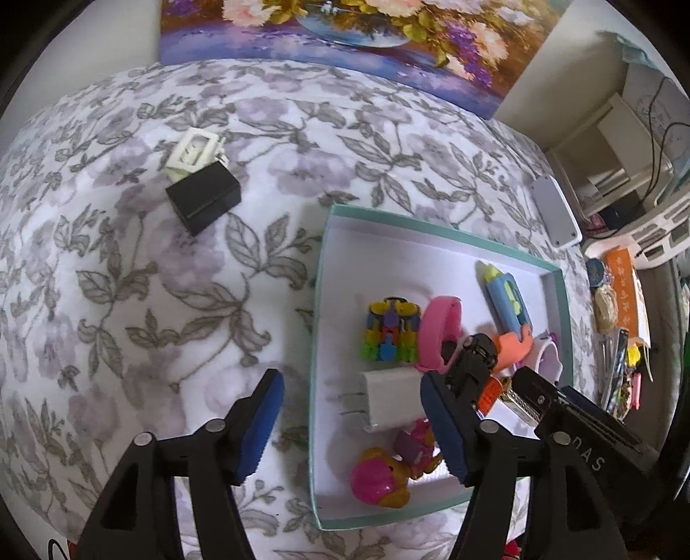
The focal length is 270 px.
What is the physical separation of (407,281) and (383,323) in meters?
0.06

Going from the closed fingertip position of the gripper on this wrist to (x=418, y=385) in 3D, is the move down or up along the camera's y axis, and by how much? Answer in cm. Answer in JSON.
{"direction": "down", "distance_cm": 1.9}

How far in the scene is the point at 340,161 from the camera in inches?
8.84

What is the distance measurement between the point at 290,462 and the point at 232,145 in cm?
27.5

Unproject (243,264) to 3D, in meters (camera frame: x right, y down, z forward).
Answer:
(-0.079, -0.029, 0.184)

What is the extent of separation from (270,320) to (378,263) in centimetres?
9.5

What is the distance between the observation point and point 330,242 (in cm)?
20.3

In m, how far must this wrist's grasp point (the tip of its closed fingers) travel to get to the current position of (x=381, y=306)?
0.06

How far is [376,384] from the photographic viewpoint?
0.520ft

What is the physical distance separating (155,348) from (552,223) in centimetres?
49.1

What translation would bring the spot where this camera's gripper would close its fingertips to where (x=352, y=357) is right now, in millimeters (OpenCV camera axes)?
(3, 4, 57)

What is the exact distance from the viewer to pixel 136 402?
13.7 cm

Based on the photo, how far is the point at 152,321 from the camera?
155 mm

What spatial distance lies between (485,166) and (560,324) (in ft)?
0.75

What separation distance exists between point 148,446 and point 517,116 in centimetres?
68.9

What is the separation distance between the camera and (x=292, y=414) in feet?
0.55

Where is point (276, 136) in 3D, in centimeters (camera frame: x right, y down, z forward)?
(-7.2, -16.5, 21.7)

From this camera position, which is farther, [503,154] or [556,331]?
[503,154]

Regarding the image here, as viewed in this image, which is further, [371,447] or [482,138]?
[482,138]

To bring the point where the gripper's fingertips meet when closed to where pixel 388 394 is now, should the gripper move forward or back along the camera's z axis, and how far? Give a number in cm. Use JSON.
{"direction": "forward", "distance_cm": 2.8}

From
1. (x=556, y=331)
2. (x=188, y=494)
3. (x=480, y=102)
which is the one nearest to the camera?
(x=188, y=494)

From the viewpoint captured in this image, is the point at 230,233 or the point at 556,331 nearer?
the point at 230,233

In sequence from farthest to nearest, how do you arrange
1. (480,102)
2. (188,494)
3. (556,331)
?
(480,102) → (556,331) → (188,494)

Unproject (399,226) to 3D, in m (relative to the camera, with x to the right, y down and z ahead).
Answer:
(0.040, -0.062, 0.206)

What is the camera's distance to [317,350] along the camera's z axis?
7.15 inches

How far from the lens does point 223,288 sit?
0.18 meters

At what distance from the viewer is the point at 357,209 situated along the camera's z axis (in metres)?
0.19
